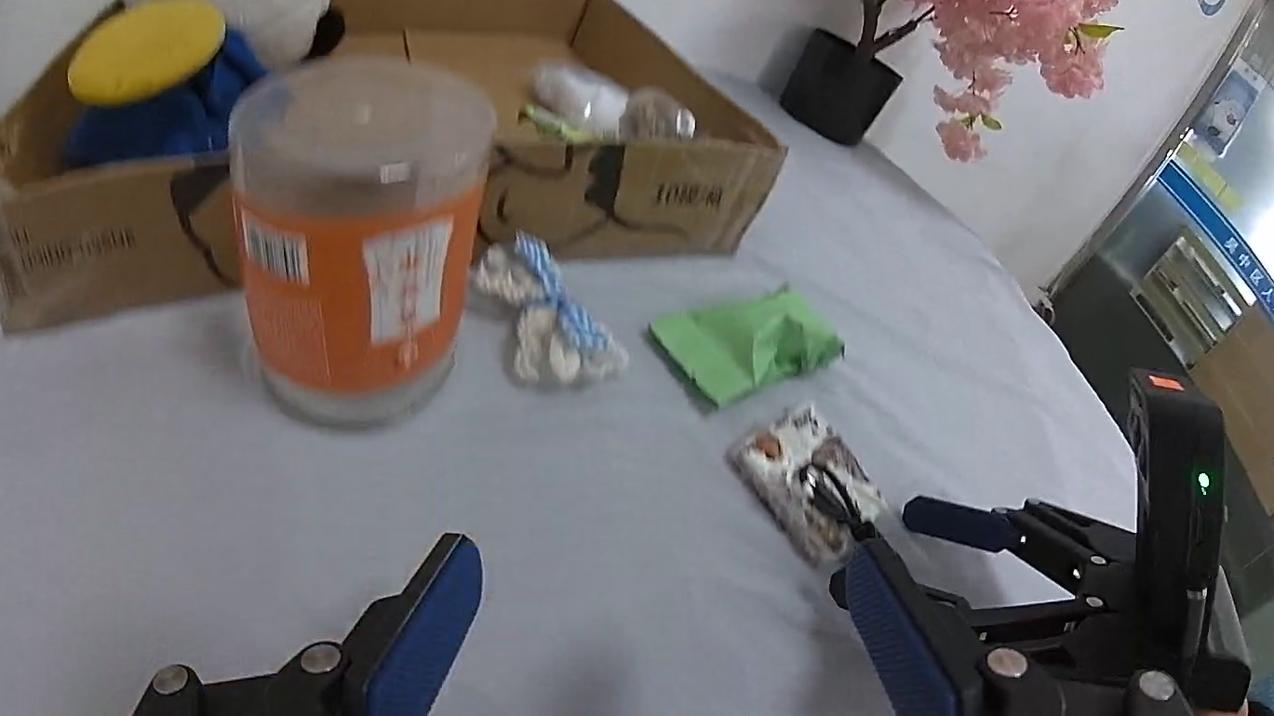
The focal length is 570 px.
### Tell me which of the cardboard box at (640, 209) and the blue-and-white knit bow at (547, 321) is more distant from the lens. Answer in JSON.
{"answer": "cardboard box"}

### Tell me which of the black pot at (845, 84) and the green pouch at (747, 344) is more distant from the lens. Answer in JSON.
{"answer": "black pot"}

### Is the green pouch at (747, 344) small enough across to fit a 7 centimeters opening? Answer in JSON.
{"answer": true}

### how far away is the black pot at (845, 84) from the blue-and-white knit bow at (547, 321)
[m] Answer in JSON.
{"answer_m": 0.520}

